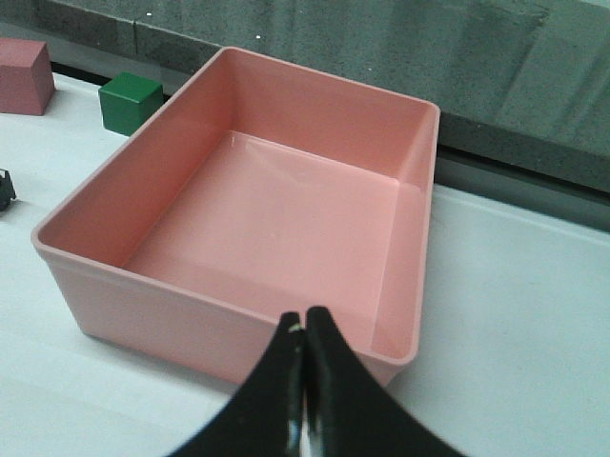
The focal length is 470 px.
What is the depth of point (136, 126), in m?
0.512
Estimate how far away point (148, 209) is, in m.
0.415
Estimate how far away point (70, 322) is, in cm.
35.4
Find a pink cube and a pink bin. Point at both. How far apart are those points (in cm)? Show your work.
Pink cube: at (26, 76), depth: about 49.4 cm
Pink bin: at (270, 195), depth: about 49.2 cm
Offset in the image plane: about 28.3 cm
Depth offset = 49.4 - 49.2 = 0.2 cm
Total distance = sqrt(offset in the image plane^2 + depth offset^2) = sqrt(28.3^2 + 0.2^2) = 28.3 cm
